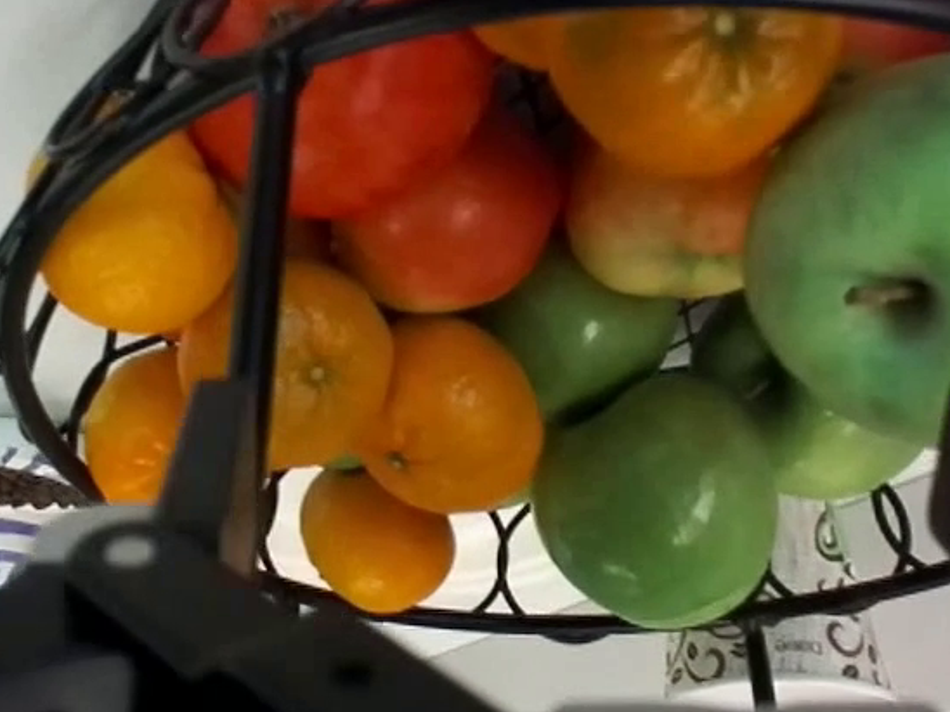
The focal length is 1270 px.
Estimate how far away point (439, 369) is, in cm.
32.6
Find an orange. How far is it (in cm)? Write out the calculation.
Position in the image: (453, 433)
Edges: (428, 509), (485, 331)
Span in pixels = √((485 − 428)² + (509 − 331)²) = 187 px
Real span ≈ 5.0 cm
Depth = focal length × real span / span in pixels = 1270 × 5.0 / 187 = 34.0 cm
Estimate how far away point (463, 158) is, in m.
0.29
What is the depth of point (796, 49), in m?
0.23
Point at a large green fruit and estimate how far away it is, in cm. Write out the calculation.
Position in the image: (654, 477)
Edges: (558, 567), (765, 450)
Span in pixels = √((765 − 558)² + (567 − 450)²) = 238 px
Real span ≈ 6.5 cm
Depth = focal length × real span / span in pixels = 1270 × 6.5 / 238 = 34.7 cm
